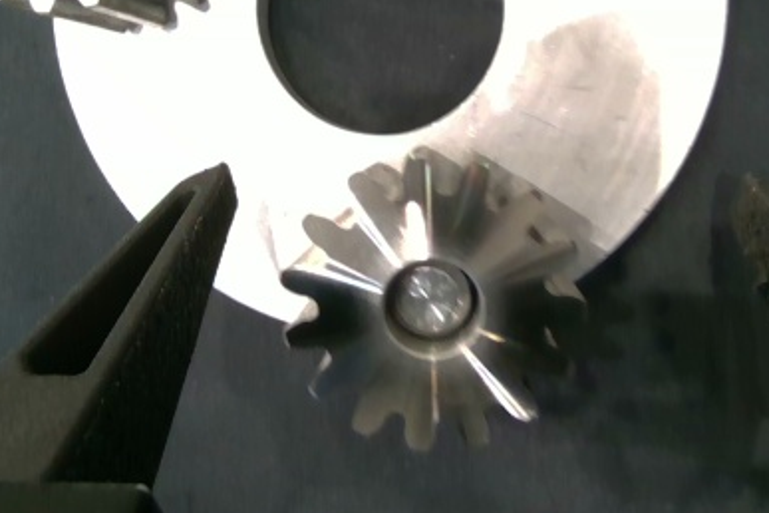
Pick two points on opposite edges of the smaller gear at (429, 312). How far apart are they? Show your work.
True span ≈ 4.4 cm
Edge pixels: (398, 415), (474, 164)
Apparent span = sqrt((474 - 398)^2 + (415 - 164)^2) = 262 px
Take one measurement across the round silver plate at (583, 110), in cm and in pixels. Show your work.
True span ≈ 13.5 cm
Edge pixels: (66, 85), (712, 85)
Apparent span = 712 - 66 = 646 px
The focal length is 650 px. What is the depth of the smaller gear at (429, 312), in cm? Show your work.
Distance = focal length * true span / apparent span = 650 * 4.4 / 262 = 10.9 cm
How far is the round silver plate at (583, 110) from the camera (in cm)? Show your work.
Distance = focal length * true span / apparent span = 650 * 13.5 / 646 = 13.6 cm
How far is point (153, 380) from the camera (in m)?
0.087
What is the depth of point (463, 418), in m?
0.107
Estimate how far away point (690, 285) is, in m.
0.143
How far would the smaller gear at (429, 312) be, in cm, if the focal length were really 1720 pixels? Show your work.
Distance = focal length * true span / apparent span = 1720 * 4.4 / 262 = 28.9 cm
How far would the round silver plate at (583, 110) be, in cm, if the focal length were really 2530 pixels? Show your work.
Distance = focal length * true span / apparent span = 2530 * 13.5 / 646 = 52.9 cm
